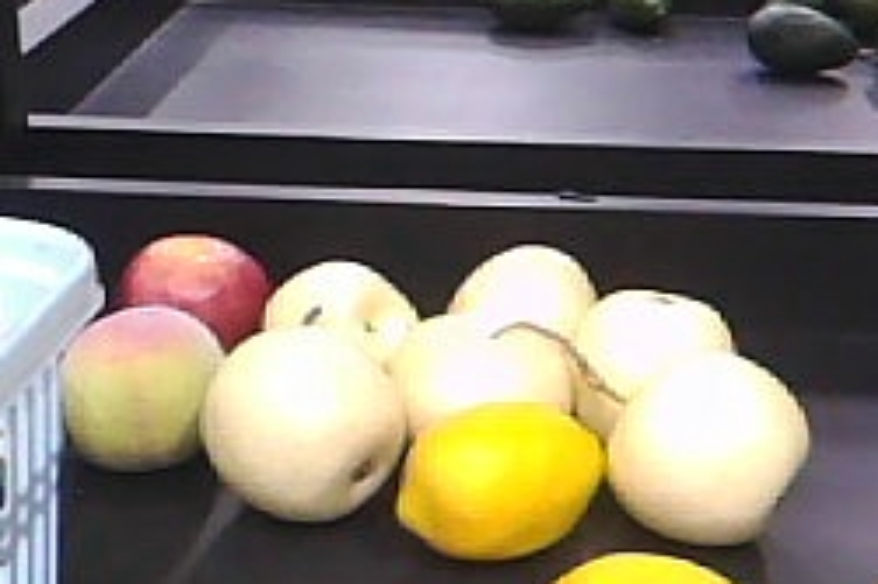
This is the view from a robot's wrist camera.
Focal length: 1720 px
Side to side, the width of the lemon seen at (498, 477) is about 0.081 m.
The distance between the camera and the lemon seen at (498, 477) comes out to 0.682 m.
